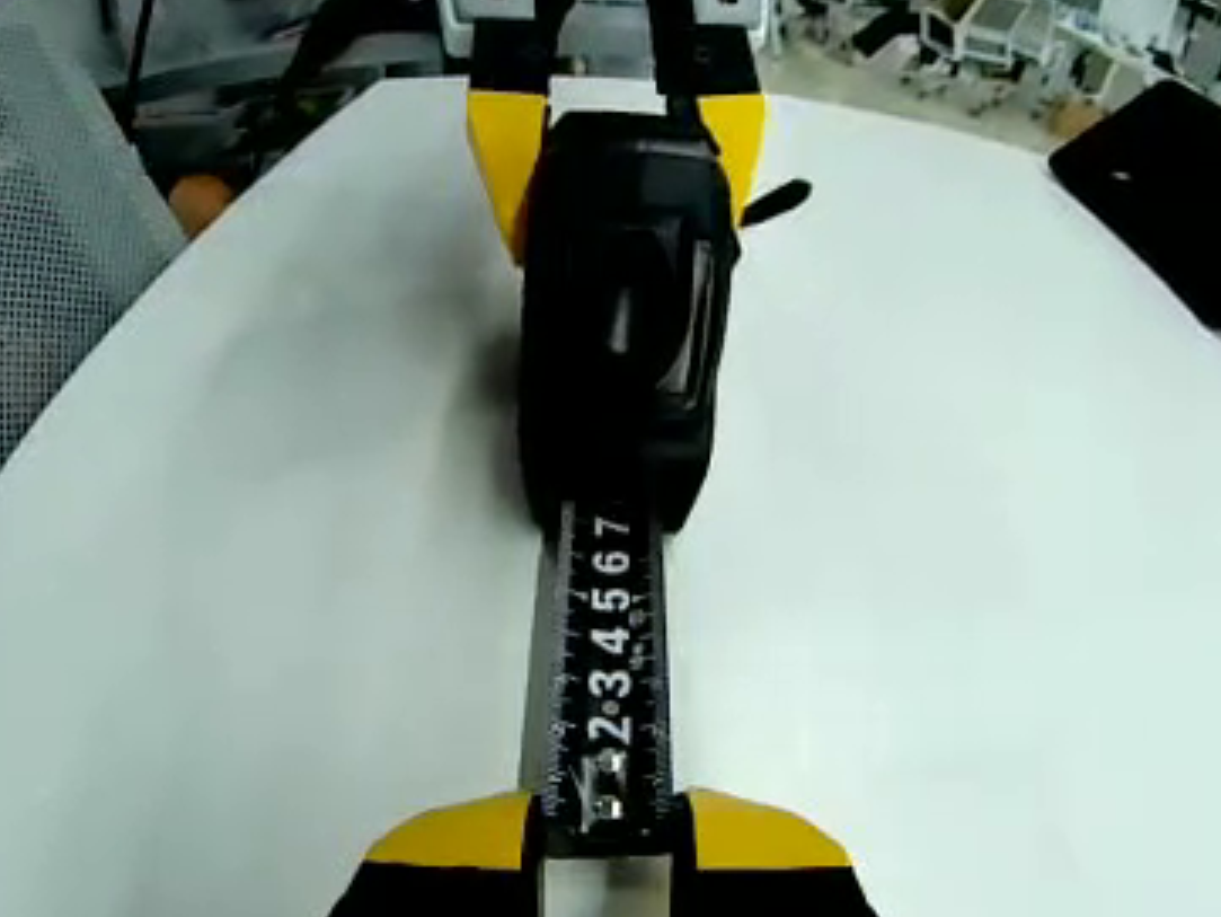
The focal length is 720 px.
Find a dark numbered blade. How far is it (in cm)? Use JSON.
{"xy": [607, 783], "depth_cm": 11.8}
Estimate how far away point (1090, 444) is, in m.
0.222
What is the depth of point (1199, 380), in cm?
26.8
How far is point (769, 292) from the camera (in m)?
0.272
